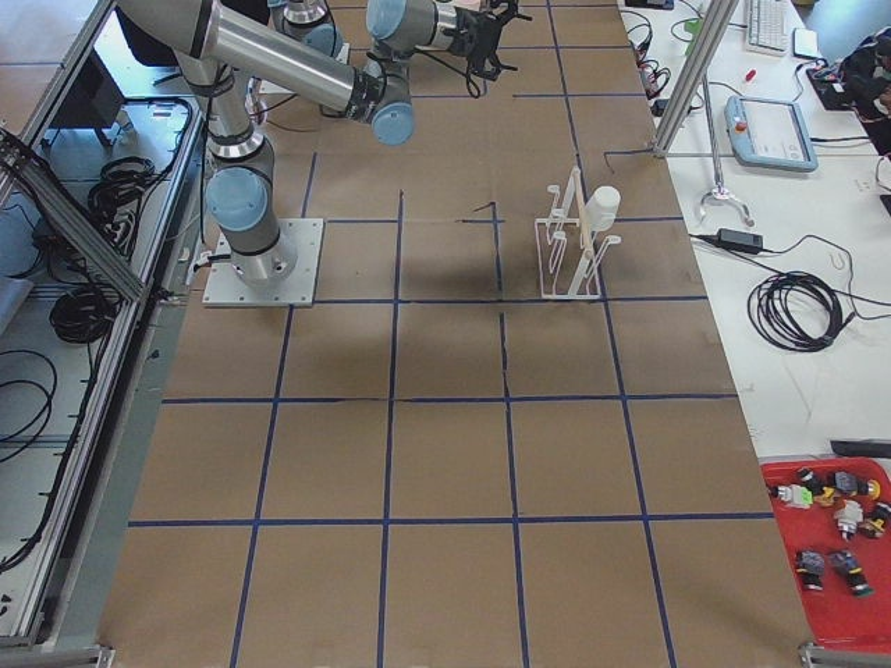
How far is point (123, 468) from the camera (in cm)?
180.5
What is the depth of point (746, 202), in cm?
140.8
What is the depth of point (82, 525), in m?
1.708
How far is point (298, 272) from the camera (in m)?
1.209
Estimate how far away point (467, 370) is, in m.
1.095
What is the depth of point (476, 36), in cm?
91.7
